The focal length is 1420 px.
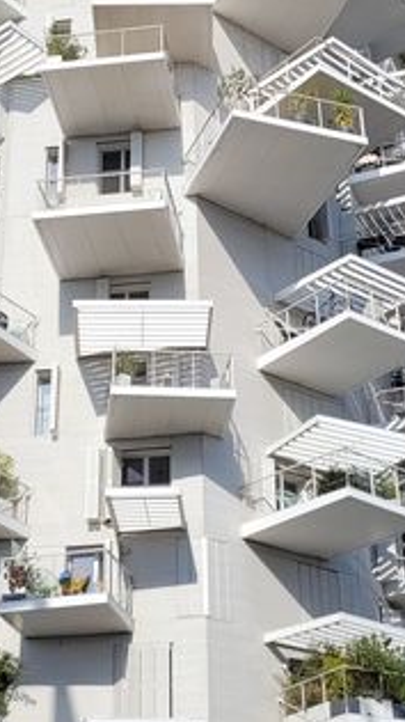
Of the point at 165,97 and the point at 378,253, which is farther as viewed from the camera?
the point at 378,253

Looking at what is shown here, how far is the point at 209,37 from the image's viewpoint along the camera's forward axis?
104 feet

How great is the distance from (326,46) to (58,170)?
6709 millimetres

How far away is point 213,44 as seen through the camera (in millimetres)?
32449

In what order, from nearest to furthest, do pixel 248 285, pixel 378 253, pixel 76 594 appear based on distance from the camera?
pixel 76 594, pixel 248 285, pixel 378 253

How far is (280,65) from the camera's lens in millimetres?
31997

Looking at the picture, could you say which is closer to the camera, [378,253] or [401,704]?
[401,704]

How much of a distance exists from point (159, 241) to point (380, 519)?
279 inches

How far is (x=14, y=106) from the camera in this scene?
32286 mm

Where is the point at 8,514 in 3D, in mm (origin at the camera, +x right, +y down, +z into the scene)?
(-3713, 2891, 27639)

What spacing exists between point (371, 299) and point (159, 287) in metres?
4.63

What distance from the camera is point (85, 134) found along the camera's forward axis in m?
31.4

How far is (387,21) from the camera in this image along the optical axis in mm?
37979

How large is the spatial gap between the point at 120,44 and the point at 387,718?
48.9 ft

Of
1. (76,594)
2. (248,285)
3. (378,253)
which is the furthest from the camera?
(378,253)

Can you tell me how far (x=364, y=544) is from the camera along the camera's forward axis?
29978mm

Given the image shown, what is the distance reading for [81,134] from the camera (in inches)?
1236

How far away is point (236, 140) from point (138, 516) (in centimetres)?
801

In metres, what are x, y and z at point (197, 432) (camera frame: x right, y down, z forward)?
(-0.09, 1.37, 28.45)

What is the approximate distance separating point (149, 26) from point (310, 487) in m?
10.5

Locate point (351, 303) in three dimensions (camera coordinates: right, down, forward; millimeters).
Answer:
(3289, -1279, 31594)

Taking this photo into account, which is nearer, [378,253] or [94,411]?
[94,411]

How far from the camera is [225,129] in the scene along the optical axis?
29.1m
